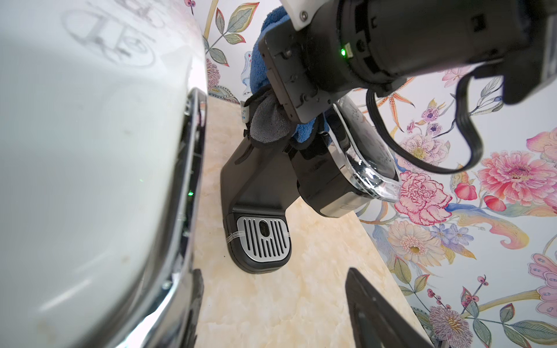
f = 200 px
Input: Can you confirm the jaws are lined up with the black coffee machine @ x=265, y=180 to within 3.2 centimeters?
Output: No
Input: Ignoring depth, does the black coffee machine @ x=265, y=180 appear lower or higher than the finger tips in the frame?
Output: Higher
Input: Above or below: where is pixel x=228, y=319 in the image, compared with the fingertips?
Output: Below
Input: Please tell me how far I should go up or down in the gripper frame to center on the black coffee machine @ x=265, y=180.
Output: 5.0 centimeters down
